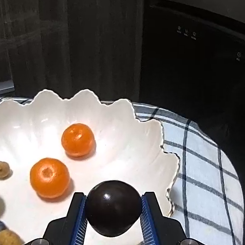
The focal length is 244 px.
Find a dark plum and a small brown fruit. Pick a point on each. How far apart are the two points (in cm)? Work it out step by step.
Dark plum: pixel (114, 207), depth ≈ 10.7 cm
Small brown fruit: pixel (2, 169), depth ≈ 28.6 cm
Offset across the image ≈ 14.2 cm
Depth offset = 28.6 - 10.7 = 17.9 cm
Distance = √(offset across the image² + depth offset²) = √(14.2² + 17.9²) = 22.8 cm
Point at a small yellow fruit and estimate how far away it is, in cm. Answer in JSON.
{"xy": [8, 242], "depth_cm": 20.3}
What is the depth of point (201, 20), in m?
0.45
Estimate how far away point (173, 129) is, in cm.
37.6
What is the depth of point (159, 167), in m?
0.25
